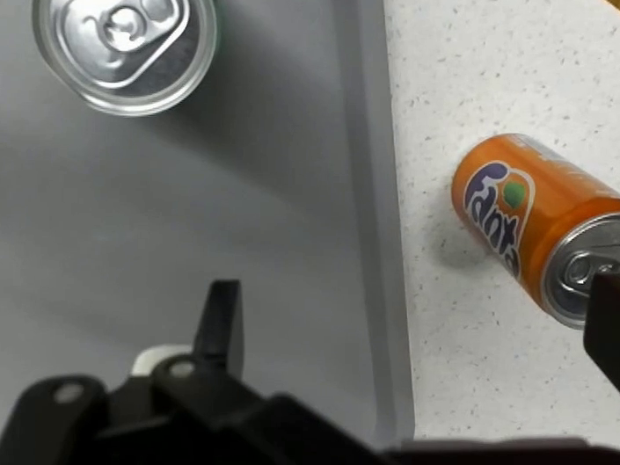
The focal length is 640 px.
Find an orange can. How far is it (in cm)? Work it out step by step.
Location: (564, 229)
Edge pixels: (510, 271), (604, 183)
Apparent size = √((604 − 510)² + (271 − 183)²) = 129 px
True size ≈ 5.1 cm
Distance = focal length × true size ÷ apparent size = 640 × 5.1 ÷ 129 = 25.3 cm
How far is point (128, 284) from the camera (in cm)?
34.2
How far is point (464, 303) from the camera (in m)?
0.380
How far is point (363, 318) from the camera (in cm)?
37.2
